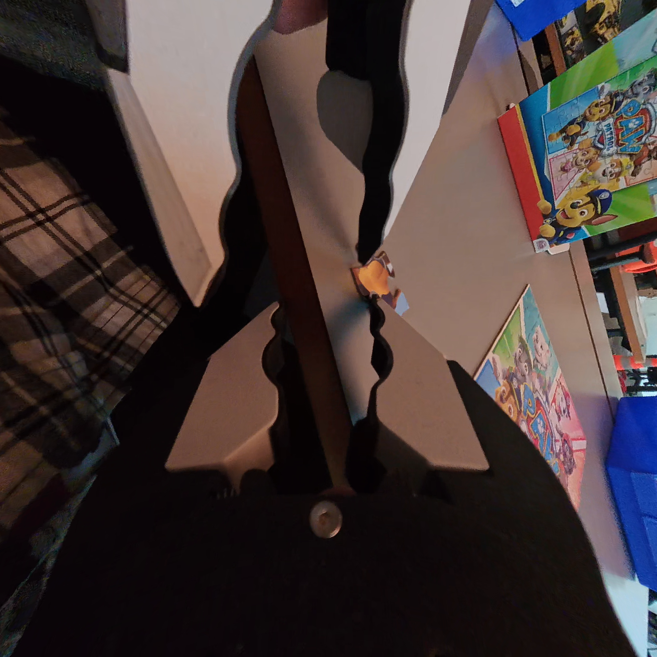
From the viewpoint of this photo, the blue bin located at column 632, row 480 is 37.7cm away.
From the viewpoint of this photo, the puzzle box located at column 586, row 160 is 30.6cm away.
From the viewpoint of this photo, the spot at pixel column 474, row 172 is 28.0cm away.
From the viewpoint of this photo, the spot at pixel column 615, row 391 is 55.8cm away.
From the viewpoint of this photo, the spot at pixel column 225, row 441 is 6.6cm away.
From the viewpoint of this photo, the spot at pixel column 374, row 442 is 7.5cm away.
